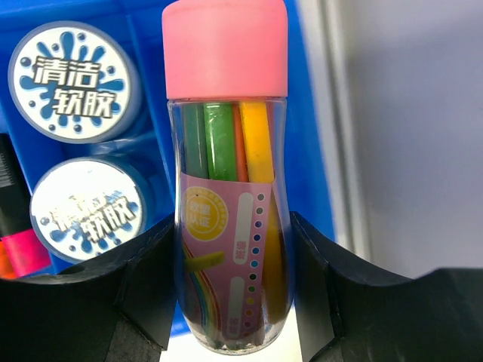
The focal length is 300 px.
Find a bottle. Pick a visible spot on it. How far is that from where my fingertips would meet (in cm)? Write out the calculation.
Where the fingertips would meet: at (236, 216), depth ≈ 14.9 cm
Bottle: at (225, 45), depth ≈ 9.1 cm
Ahead = object depth − fingertip depth = 9.1 − 14.9 = -5.8 cm
Right of the fingertips ≈ -0.1 cm
Down from the fingertips ≈ -6.0 cm
Distance = √(ahead² + right² + down²) = √((-5.8)² + (-0.1)² + (-6.0)²) = 8.3 cm
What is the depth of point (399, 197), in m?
0.251
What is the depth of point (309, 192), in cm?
18.1
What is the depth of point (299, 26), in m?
0.155
